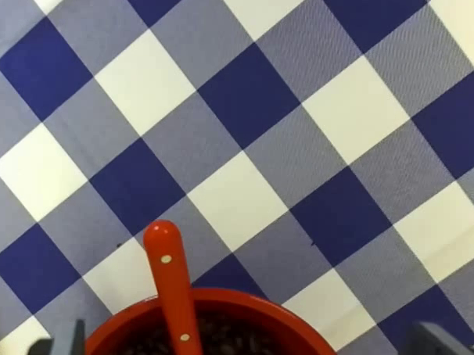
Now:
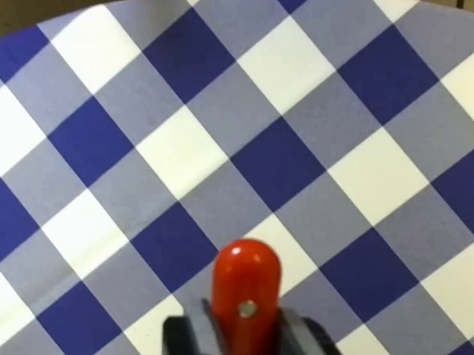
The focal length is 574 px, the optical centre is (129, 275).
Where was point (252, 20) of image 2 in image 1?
out of view
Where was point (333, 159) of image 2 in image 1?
out of view
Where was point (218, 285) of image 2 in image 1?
moved
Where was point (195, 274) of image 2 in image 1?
[65, 101]
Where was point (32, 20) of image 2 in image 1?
out of view
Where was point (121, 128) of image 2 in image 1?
out of view
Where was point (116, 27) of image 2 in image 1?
out of view
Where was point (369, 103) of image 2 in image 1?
out of view
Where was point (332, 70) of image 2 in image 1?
out of view
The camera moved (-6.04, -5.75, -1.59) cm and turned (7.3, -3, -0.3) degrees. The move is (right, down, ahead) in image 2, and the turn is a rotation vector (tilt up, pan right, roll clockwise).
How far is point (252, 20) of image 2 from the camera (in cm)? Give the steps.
Match in image 1: out of view, so can't triangulate
Depth by eye: about 34.8 cm
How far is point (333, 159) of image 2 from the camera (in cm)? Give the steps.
Match in image 1: out of view, so can't triangulate
Depth by eye: about 34.6 cm
